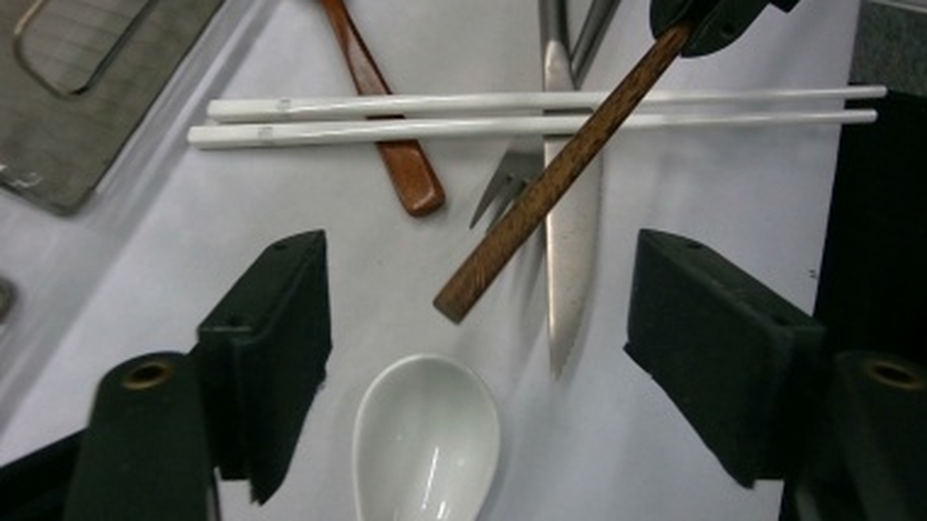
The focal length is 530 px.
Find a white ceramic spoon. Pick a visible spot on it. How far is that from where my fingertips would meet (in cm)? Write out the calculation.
Where the fingertips would meet: pixel (482, 264), depth: about 11.4 cm
White ceramic spoon: pixel (431, 437), depth: about 15.7 cm
Forward = object depth - fingertip depth = 15.7 - 11.4 = 4.3 cm
Right of the fingertips: about -1.1 cm
Down from the fingertips: about 5.4 cm
Distance = sqrt(forward^2 + right^2 + down^2) = sqrt(4.3^2 + (-1.1)^2 + 5.4^2) = 7.0 cm
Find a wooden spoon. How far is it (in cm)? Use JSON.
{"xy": [346, 35], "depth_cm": 21.4}
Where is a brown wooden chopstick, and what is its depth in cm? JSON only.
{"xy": [555, 176], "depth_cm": 11.1}
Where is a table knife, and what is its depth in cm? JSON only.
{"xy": [572, 230], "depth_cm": 17.5}
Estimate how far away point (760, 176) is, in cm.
19.5
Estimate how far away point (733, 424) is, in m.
0.073
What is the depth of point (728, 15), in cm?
12.0
